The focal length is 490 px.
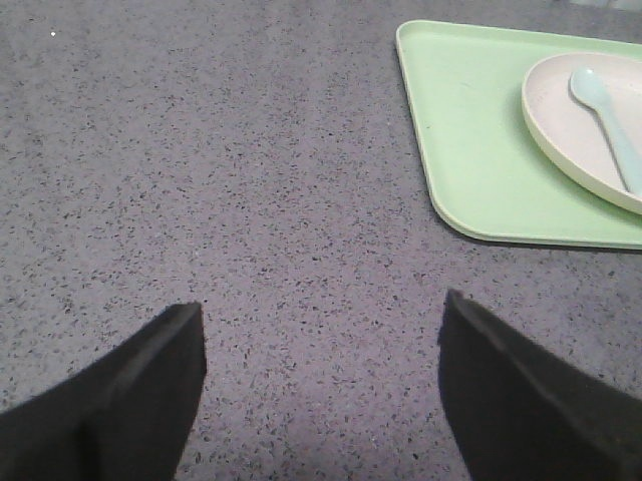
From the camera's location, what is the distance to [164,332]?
0.10 meters

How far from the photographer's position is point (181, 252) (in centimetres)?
29.0

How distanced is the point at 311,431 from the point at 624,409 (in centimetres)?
18.7

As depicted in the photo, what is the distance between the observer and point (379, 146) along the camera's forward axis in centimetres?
37.4

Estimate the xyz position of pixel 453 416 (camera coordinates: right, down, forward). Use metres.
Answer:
(0.028, 0.042, 0.106)

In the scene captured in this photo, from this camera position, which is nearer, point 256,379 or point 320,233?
point 256,379

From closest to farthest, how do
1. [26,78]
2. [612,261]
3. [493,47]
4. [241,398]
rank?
[241,398], [612,261], [26,78], [493,47]

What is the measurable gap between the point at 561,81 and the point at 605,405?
0.44 m

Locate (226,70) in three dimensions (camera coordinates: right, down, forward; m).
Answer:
(-0.080, -0.123, 0.412)

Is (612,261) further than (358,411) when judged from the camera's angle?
Yes

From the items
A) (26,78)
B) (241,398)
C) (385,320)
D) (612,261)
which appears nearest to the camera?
(241,398)

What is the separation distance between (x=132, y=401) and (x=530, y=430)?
0.06 metres

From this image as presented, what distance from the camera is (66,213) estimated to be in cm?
29.7

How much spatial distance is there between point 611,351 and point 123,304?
0.28 meters

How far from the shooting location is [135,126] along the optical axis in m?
0.35

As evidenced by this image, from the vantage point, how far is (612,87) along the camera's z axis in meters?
0.45

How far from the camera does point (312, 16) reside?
488mm

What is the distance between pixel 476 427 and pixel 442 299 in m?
0.20

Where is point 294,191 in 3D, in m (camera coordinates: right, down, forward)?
(-0.019, -0.018, 0.333)

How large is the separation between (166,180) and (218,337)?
11.9 cm

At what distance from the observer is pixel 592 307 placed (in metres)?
0.30

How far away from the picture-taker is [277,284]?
0.931 ft

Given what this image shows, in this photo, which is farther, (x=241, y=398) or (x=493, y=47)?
(x=493, y=47)
